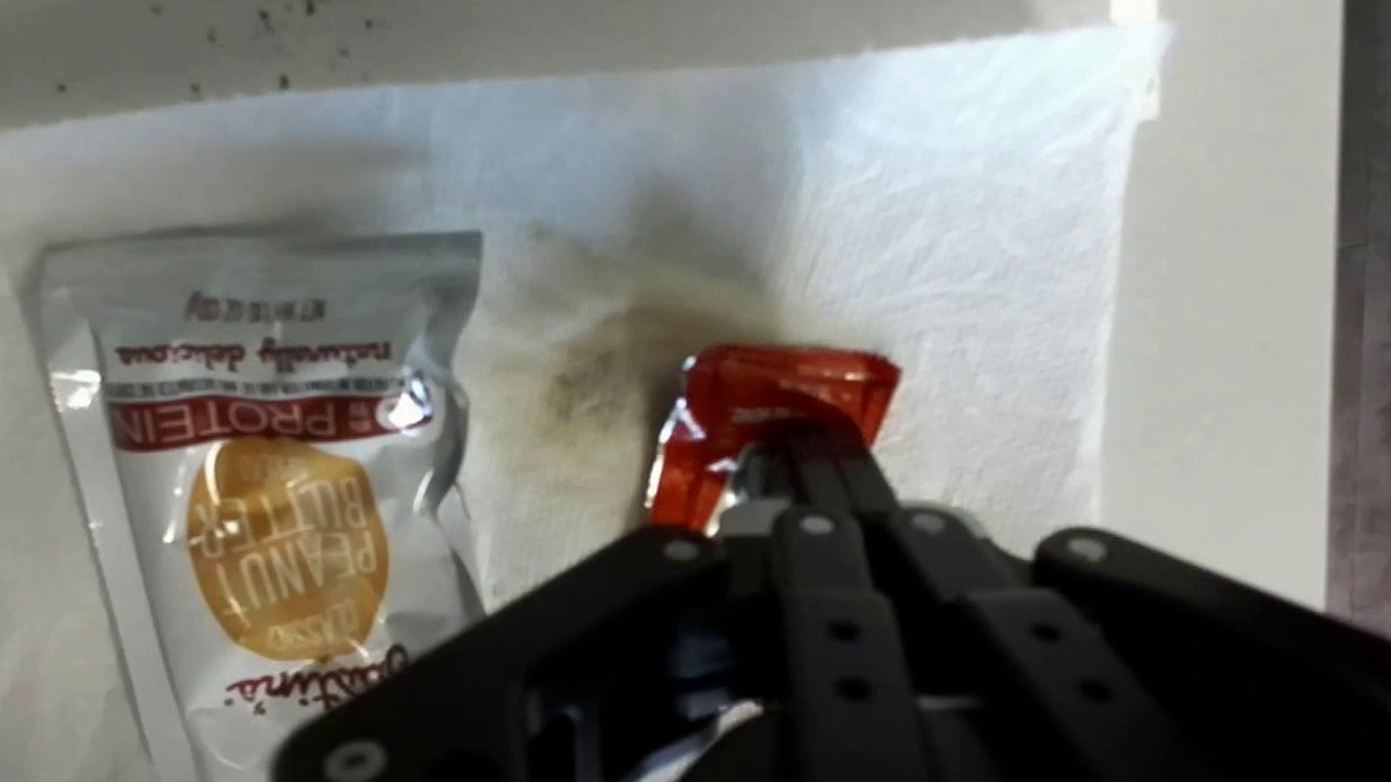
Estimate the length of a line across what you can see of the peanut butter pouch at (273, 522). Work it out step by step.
True size ≈ 6.1 cm
Endpoints: (87, 522), (464, 522)
Size in the image = 464 - 87 = 377 px
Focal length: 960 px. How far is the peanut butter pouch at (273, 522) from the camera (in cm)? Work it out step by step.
Distance from the camera = focal length × true size / size in the image = 960 × 6.1 / 377 = 15.5 cm
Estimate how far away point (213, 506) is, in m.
0.157
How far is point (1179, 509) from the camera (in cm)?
17.8
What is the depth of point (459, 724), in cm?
9.1
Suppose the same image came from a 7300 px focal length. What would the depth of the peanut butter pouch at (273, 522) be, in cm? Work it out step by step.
Distance from the camera = focal length × true size / size in the image = 7300 × 6.1 / 377 = 118.1 cm
